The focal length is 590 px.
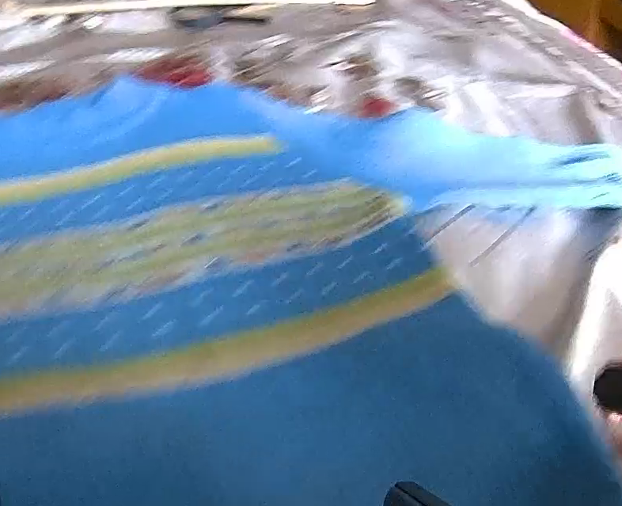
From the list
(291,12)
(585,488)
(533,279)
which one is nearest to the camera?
(585,488)

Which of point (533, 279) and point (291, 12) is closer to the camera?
point (533, 279)

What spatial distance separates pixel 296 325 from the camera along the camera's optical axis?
280 mm

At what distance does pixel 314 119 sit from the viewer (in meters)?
0.44

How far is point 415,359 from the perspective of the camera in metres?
0.27

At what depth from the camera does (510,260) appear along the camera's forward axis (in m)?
0.35

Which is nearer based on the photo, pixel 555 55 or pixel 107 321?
pixel 107 321

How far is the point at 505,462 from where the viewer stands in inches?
8.74

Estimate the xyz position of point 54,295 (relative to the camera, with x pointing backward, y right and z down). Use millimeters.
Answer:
(-268, -124, 19)

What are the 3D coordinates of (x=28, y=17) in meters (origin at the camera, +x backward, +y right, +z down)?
(-0.613, -0.319, -0.297)

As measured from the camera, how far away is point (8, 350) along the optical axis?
9.21 inches

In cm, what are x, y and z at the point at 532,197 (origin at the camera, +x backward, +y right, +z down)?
(-39.1, 15.6, -4.2)

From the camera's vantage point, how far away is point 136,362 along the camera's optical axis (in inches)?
9.69

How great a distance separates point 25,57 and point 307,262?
41.2 centimetres

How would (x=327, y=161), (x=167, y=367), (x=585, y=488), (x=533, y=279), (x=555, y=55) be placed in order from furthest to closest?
(x=555, y=55)
(x=327, y=161)
(x=533, y=279)
(x=167, y=367)
(x=585, y=488)

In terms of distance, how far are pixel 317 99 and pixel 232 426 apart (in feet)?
1.04

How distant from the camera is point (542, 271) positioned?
34.6 cm

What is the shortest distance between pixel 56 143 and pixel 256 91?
0.578 feet

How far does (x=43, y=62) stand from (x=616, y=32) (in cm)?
135.5

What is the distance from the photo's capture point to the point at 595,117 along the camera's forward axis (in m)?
0.53

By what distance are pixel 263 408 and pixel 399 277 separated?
12.0cm

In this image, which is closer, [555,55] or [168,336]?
[168,336]

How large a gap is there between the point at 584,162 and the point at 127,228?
341 millimetres
